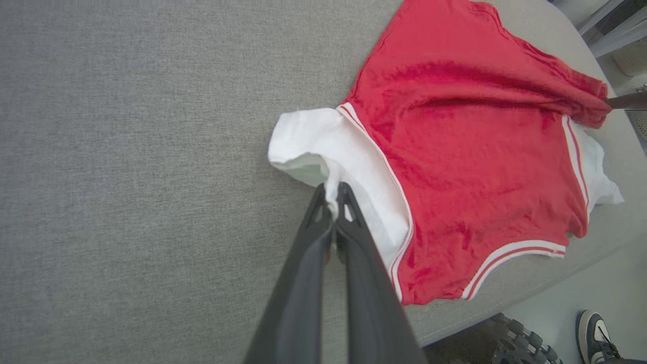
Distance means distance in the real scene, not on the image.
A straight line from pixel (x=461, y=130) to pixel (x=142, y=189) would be 27.4cm long.
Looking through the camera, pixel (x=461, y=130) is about 24.5cm away.
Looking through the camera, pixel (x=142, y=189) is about 15.2cm away.
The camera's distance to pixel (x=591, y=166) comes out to 29.7cm.
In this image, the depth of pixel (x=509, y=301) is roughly 23.5cm.
